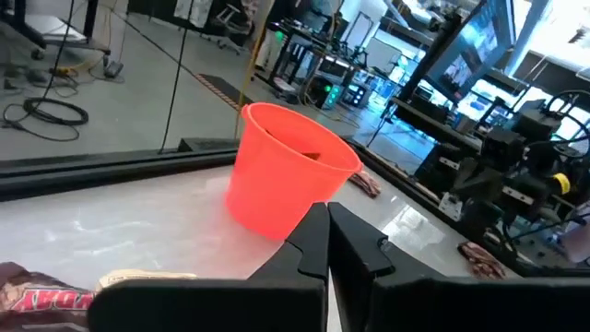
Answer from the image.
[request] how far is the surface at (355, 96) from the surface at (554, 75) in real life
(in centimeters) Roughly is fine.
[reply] 253 cm
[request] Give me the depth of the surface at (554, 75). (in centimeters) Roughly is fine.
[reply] 379 cm
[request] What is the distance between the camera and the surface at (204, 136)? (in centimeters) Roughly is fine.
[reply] 235 cm
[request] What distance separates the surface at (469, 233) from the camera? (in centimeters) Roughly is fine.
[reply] 67 cm
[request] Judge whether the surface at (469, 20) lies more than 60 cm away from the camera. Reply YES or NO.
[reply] YES
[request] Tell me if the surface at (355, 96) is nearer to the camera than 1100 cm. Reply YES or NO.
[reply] YES
